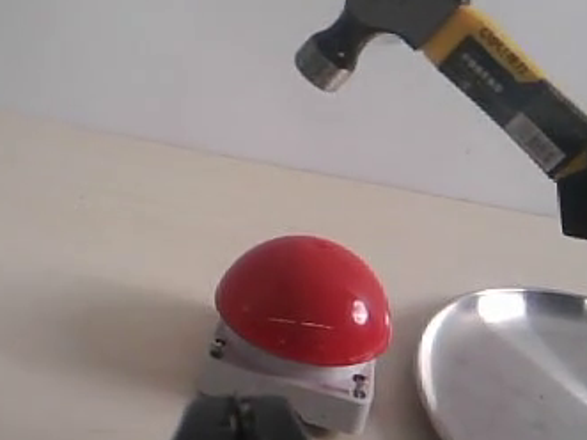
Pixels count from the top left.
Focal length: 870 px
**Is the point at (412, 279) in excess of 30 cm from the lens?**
yes

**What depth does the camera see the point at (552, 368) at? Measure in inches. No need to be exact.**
20

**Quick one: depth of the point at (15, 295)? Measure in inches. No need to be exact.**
18

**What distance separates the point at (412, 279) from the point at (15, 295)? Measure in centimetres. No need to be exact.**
26

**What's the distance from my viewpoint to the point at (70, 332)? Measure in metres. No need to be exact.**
0.44

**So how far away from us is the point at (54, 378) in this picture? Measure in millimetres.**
406

